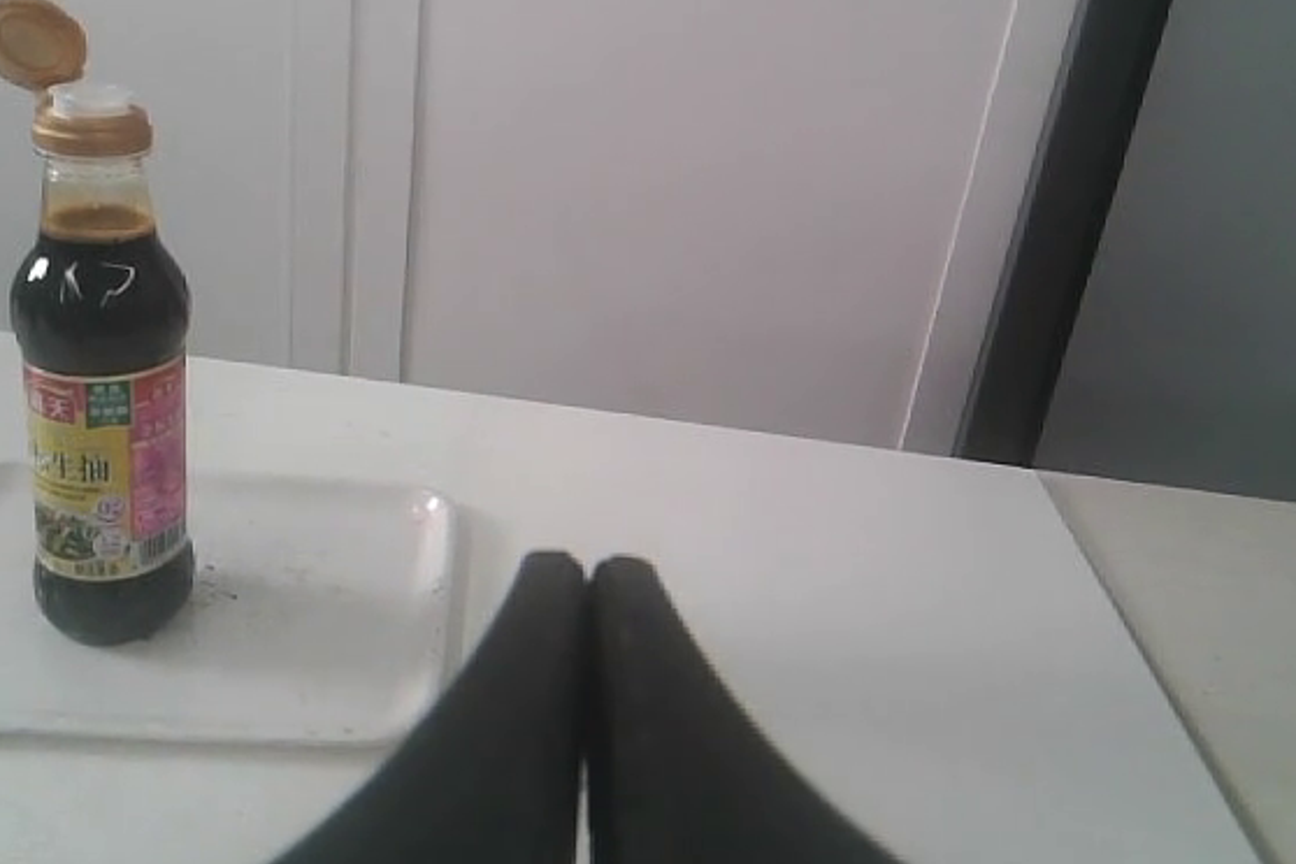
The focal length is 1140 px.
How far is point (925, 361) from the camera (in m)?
1.21
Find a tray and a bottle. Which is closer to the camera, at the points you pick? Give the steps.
Tray: at (307, 639), depth ~ 51.7 cm
Bottle: at (103, 305), depth ~ 44.0 cm
Compare the depths: 44.0 < 51.7
Closer to the camera: bottle
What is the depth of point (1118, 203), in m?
1.04
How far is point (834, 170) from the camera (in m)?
1.14
